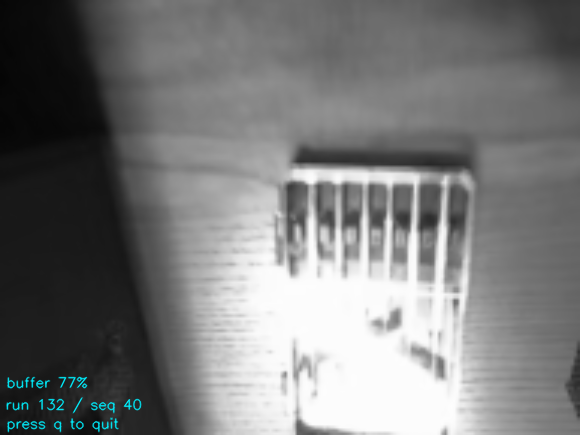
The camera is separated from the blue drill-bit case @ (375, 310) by 197 mm.
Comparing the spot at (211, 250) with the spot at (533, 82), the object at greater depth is the spot at (211, 250).
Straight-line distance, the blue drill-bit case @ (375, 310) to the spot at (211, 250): 75 mm.
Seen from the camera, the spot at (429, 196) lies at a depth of 176 mm.
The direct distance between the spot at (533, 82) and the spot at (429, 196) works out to 56 mm.
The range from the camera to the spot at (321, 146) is 180 mm.
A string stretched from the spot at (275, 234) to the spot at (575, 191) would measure 119 mm.
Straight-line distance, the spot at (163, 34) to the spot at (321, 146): 73 mm.
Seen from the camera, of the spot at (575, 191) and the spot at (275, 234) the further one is the spot at (275, 234).
